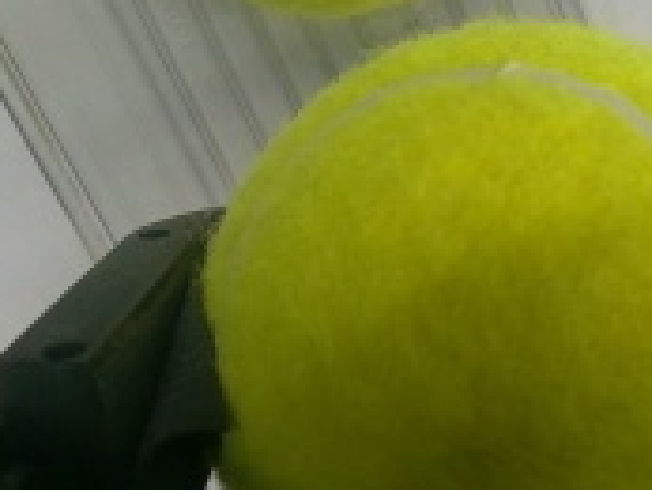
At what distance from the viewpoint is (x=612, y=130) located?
0.194 feet

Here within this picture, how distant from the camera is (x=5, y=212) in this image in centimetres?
19.1

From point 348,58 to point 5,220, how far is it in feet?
0.27

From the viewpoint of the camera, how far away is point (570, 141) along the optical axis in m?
0.06

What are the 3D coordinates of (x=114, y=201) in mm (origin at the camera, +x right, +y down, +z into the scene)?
(-44, -9, 189)

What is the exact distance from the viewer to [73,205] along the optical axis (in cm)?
18.9

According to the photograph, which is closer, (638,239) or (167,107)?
(638,239)

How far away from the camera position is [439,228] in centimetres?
5.9

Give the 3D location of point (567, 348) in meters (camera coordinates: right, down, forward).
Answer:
(0.017, 0.007, 0.055)

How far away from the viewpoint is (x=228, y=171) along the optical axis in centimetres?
18.8

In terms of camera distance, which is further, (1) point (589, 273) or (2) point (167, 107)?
(2) point (167, 107)

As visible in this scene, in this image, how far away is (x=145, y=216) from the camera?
0.621ft

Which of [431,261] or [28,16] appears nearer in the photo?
[431,261]

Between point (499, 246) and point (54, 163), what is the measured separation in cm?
14.9

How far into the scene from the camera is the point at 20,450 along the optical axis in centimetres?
7.4

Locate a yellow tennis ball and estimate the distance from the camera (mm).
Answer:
[529, 348], 56 mm

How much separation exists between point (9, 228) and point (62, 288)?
0.02 m
